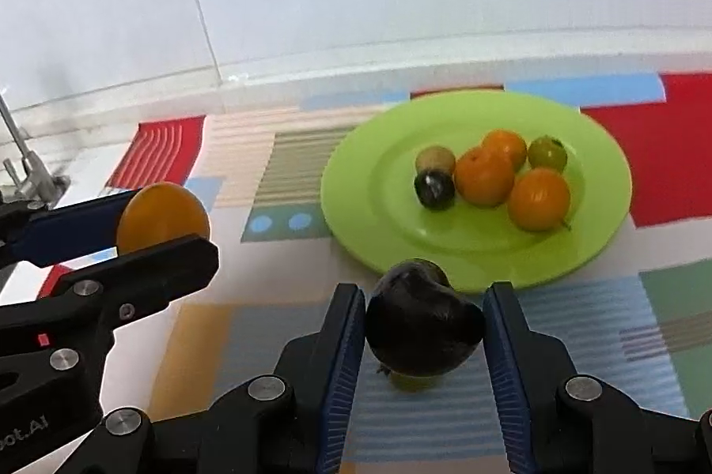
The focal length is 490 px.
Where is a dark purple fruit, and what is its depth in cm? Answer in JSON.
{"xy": [422, 330], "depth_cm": 11.2}
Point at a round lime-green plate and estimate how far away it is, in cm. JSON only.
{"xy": [374, 212], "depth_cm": 33.0}
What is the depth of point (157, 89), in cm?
45.5
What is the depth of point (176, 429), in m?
0.07
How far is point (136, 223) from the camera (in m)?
0.14
